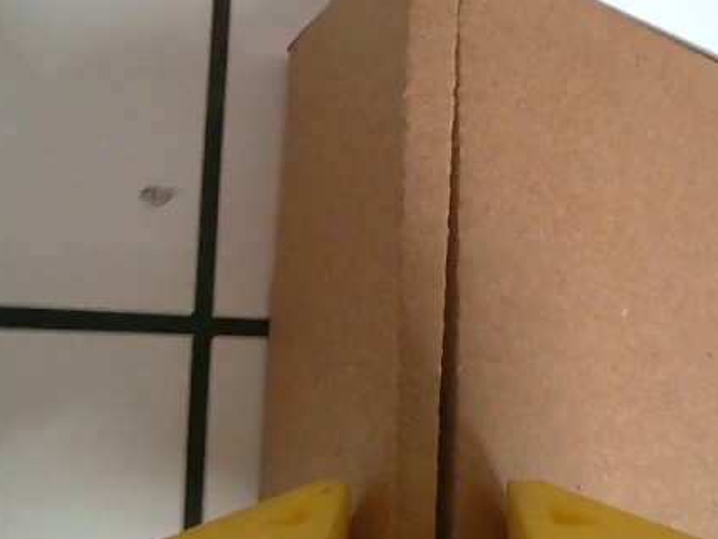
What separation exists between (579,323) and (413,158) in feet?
0.13

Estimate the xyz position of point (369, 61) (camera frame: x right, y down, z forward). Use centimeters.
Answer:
(0.2, -3.4, 10.7)

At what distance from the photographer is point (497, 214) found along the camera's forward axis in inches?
3.98

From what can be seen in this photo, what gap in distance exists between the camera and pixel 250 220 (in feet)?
0.44

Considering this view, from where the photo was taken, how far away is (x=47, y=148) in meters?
0.12

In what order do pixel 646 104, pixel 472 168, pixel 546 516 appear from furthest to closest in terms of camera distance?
pixel 646 104, pixel 472 168, pixel 546 516

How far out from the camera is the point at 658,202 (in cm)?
12.0

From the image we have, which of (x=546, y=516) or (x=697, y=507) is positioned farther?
(x=697, y=507)

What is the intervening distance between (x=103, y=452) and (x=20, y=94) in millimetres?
62

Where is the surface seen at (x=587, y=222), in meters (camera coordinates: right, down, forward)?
(0.039, -0.008, 0.111)

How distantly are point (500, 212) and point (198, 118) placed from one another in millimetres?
64

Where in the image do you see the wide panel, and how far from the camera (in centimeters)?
[688, 286], 12.1 centimeters

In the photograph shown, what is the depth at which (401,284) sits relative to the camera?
92mm

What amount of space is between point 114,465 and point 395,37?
0.09 meters

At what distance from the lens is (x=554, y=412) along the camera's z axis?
0.10 metres

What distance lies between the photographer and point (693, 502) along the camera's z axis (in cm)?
11.6

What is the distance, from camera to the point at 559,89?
0.11 m

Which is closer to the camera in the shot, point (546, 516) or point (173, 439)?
point (546, 516)
